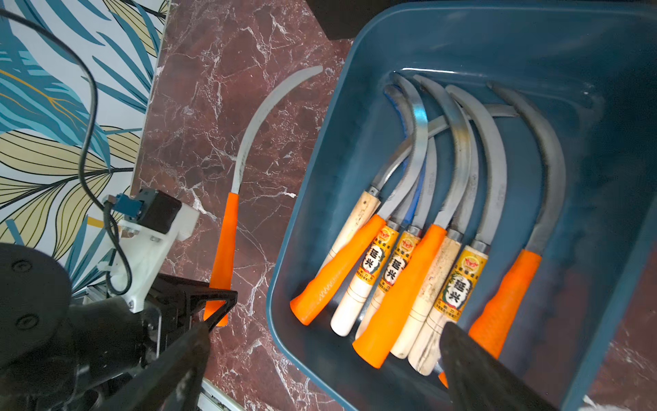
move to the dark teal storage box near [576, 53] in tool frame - Right 0.212 m; up 0.106 m; forward 0.165 m
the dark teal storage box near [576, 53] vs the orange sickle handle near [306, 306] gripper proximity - The orange sickle handle
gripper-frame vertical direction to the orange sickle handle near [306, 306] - Down
